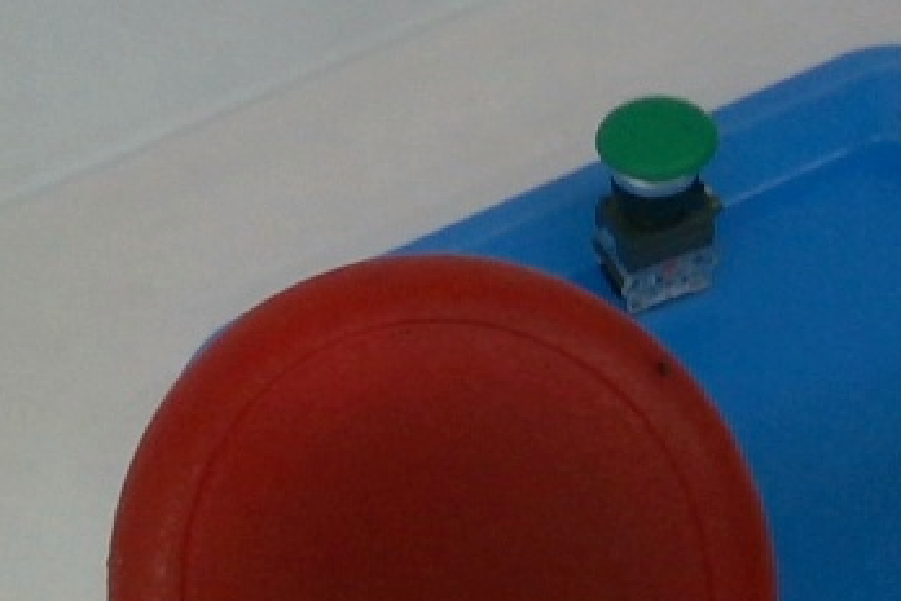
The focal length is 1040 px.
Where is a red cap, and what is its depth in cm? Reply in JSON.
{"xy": [441, 589], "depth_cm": 6.0}
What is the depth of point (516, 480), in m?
0.061
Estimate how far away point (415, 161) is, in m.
0.474
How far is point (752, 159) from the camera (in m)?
0.401
